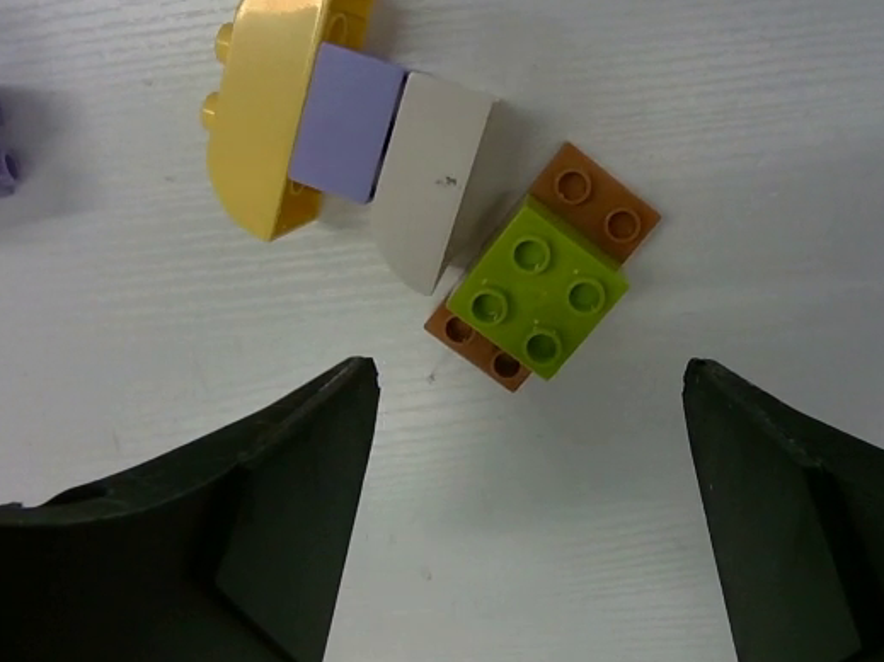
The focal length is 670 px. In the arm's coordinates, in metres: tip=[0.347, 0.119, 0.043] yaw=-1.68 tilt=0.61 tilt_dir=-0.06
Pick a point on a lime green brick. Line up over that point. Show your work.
Lime green brick: pixel (542, 286)
Going straight down, the gripper lands at: (529, 355)
Error right in the image ≈ 0.003 m
Error up in the image ≈ 0.017 m
Image right, in the arm's axes = (cos(yaw), sin(yaw)) = (cos(-1.68), sin(-1.68)) = (-0.109, -0.994)
Image up, in the arm's axes = (-sin(yaw), cos(yaw)) = (0.994, -0.109)
Move = error right × image right + error up × image up = 0.003 × (-0.109, -0.994) + 0.017 × (0.994, -0.109) = (0.017, -0.005) m
Target = tip + move = (0.347, 0.119) + (0.017, -0.005) = (0.364, 0.114) m
Length of the move = √(0.017² + (-0.005)²) = 0.018 m
Lined up before moving (within 0.02 m)? 0.018 < 0.02, so yes
